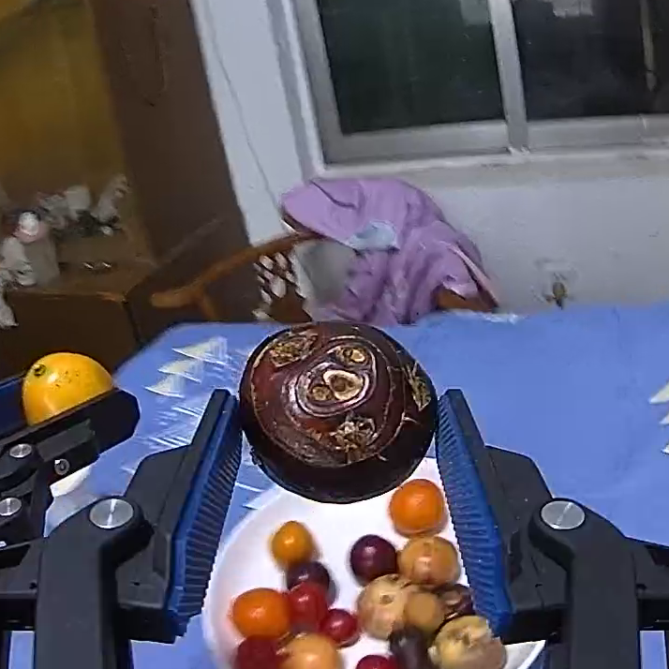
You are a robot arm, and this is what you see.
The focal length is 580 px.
Q: Determine the physical width of the dark brown-purple round fruit. (in cm) Leave out the unit.
A: 4.0
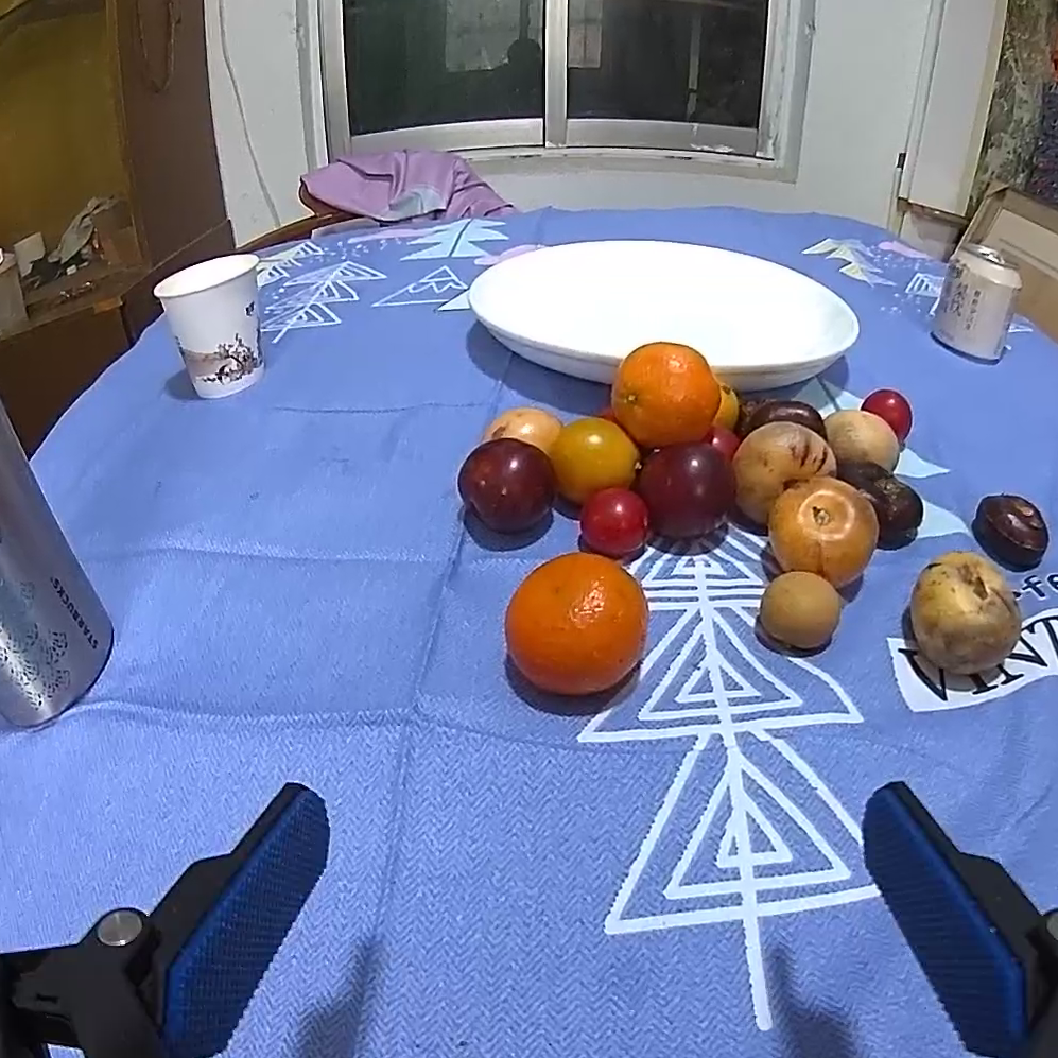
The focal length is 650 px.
Q: Determine the physical width of the loose orange. (in cm) Leave out the unit.
A: 4.4
